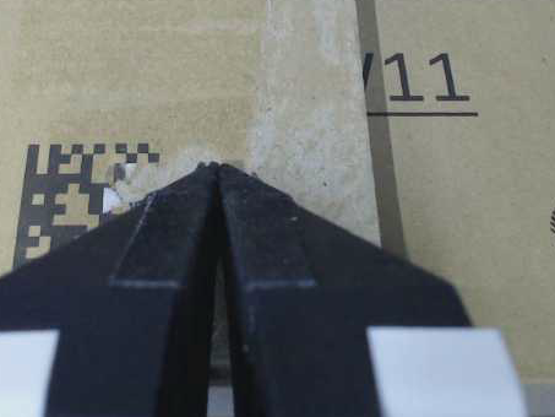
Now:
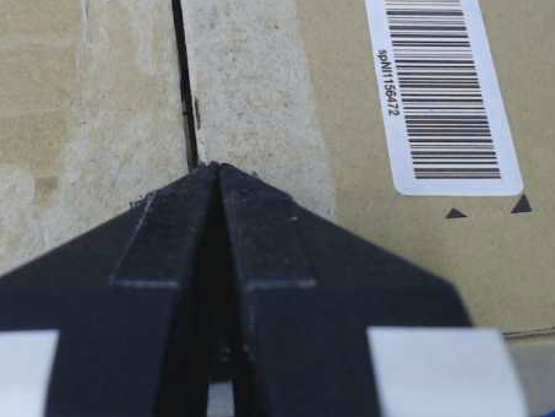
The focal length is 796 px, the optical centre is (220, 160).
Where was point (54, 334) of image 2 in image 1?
on the gripper
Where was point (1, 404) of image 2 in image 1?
on the gripper
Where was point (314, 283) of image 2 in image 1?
on the gripper
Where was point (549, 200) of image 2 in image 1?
out of view
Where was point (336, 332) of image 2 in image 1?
on the gripper
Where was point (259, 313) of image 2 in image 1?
on the gripper
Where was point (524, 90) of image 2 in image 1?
out of view
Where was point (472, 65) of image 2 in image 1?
out of view
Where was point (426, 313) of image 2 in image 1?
on the gripper
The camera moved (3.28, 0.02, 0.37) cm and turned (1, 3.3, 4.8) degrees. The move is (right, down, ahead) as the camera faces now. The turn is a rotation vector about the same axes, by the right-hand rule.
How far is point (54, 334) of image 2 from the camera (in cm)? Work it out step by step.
Match in image 1: it moves with the camera, so can't triangulate
Depth ≈ 8.6 cm
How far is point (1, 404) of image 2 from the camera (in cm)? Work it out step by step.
Match in image 1: it moves with the camera, so can't triangulate
Depth ≈ 7.8 cm
